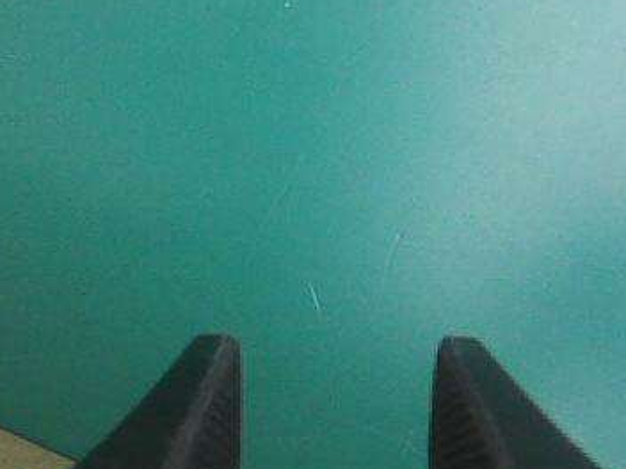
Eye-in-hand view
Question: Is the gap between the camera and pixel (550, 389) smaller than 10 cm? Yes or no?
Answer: No.

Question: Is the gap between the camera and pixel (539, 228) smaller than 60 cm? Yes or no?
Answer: Yes.

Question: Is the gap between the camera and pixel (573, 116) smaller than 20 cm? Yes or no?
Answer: No.

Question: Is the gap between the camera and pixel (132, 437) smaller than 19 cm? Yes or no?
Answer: Yes.

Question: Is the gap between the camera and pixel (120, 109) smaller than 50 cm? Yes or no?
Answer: Yes.

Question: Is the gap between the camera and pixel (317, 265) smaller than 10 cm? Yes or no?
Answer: No.

